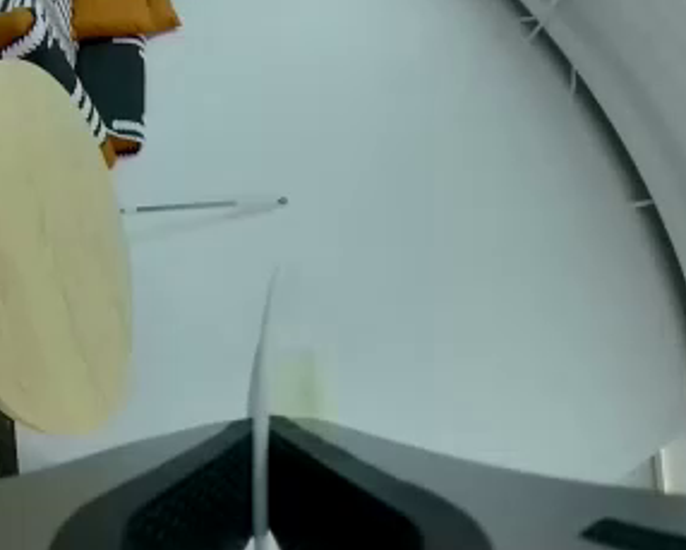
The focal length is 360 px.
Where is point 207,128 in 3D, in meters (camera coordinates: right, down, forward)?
(-0.500, -0.559, 1.230)

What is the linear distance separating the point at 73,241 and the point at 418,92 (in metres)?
1.41

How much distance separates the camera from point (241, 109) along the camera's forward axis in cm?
127.6

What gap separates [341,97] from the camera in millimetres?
1355

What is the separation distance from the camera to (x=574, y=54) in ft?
4.86

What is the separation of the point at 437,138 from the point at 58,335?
137.5cm

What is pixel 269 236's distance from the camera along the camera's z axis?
114.9 cm

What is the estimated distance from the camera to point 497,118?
144.6 centimetres

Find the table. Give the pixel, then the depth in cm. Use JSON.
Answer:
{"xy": [27, 246], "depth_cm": 34.2}

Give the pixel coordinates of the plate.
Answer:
(262, 378)

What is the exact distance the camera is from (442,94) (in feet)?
4.72

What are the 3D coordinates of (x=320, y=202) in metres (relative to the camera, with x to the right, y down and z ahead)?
(-0.073, -0.244, 1.209)

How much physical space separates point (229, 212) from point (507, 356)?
1026mm

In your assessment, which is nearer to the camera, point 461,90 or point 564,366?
point 564,366

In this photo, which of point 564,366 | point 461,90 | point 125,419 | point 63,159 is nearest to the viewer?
point 63,159

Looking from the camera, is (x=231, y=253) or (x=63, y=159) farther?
(x=231, y=253)

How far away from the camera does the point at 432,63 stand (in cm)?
148.8

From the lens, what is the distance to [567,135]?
4.884 ft

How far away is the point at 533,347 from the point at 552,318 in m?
0.13
